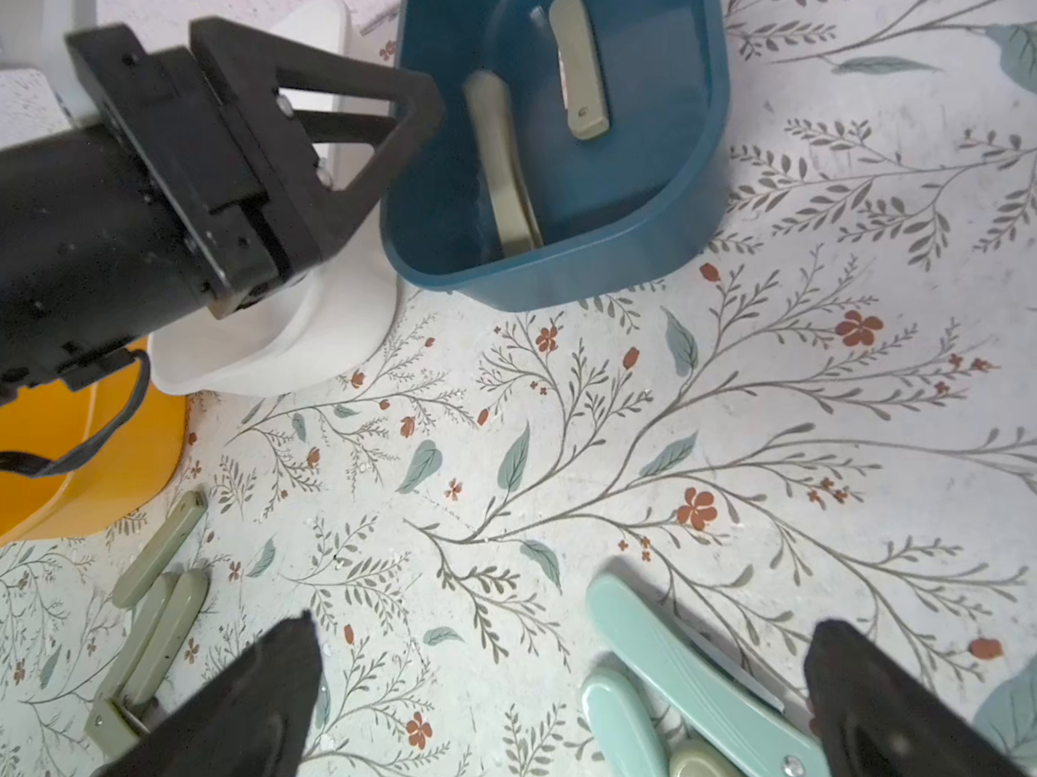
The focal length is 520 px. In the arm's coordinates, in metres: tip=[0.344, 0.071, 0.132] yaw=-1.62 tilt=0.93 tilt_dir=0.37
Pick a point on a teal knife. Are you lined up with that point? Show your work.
Teal knife: at (782, 759)
Spot straight below the gripper: (720, 608)
Offset right in the image ≈ 0.017 m
Offset up in the image ≈ -0.043 m
Image right, in the arm's axes = (cos(yaw), sin(yaw)) = (cos(-1.62), sin(-1.62)) = (-0.049, -0.999)
Image up, in the arm's axes = (-sin(yaw), cos(yaw)) = (0.999, -0.049)
Move = offset right · image right + offset up · image up = 0.017 · (-0.049, -0.999) + (-0.043) · (0.999, -0.049) = (-0.044, -0.015) m
Goal = tip + move = (0.344, 0.071) + (-0.044, -0.015) = (0.300, 0.056) m
Distance to move = √((-0.044)² + (-0.015)²) = 0.046 m
Lined up (within 0.02 m)? 0.046 ≥ 0.02, so no
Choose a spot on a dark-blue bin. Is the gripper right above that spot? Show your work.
Dark-blue bin: at (629, 193)
Spot straight below the gripper: (720, 608)
Offset right in the image ≈ -0.027 m
Offset up in the image ≈ 0.182 m
Image right, in the arm's axes = (cos(yaw), sin(yaw)) = (cos(-1.62), sin(-1.62)) = (-0.049, -0.999)
Image up, in the arm's axes = (-sin(yaw), cos(yaw)) = (0.999, -0.049)
Move = offset right · image right + offset up · image up = -0.027 · (-0.049, -0.999) + 0.182 · (0.999, -0.049) = (0.183, 0.018) m
Goal = tip + move = (0.344, 0.071) + (0.183, 0.018) = (0.527, 0.089) m
Distance to move = √(0.183² + 0.018²) = 0.184 m
Lined up (within 0.02 m)? 0.184 ≥ 0.02, so no
